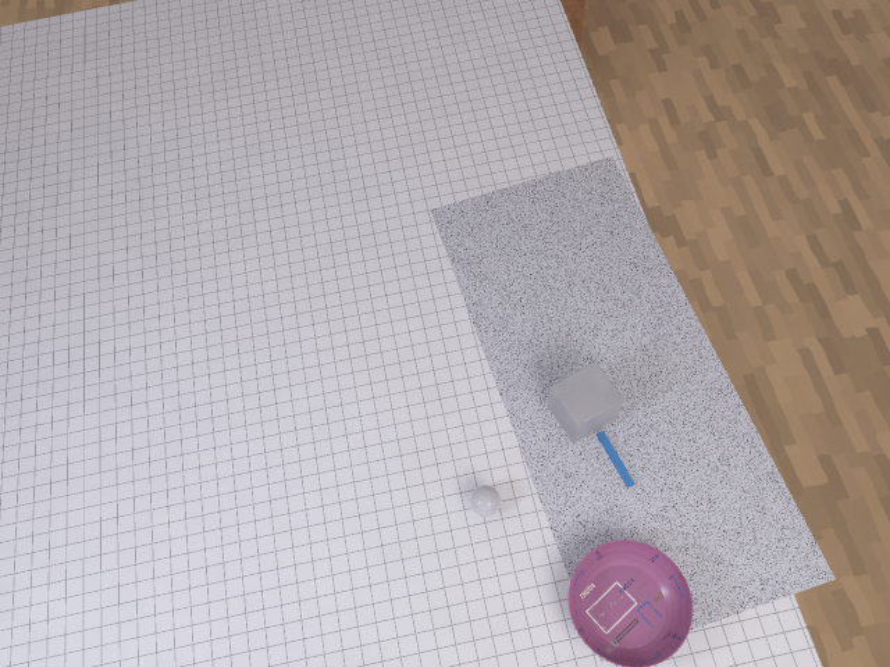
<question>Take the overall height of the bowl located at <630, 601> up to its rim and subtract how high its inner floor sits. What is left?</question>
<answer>3.6 cm</answer>
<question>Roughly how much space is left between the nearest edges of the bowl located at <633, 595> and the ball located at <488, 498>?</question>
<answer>11.9 cm</answer>
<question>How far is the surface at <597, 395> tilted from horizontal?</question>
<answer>0 deg</answer>
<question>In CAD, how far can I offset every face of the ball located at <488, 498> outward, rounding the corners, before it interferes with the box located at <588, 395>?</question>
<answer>12.3 cm</answer>
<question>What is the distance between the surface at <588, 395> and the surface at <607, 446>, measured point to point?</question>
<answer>8.2 cm</answer>
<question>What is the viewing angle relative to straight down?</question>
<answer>27 deg</answer>
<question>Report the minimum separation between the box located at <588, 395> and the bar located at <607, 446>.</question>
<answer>0.6 cm</answer>
